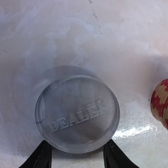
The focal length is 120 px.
In image space from the wrist cam, does the gripper go up or down toward the DEALER button at pixel (77, 117)?
(1) down
(2) up
Answer: (2)
Is the gripper going to be short of the DEALER button at pixel (77, 117) even after moving 1.9 centimeters in the direction it points?
(1) No
(2) Yes
Answer: (1)
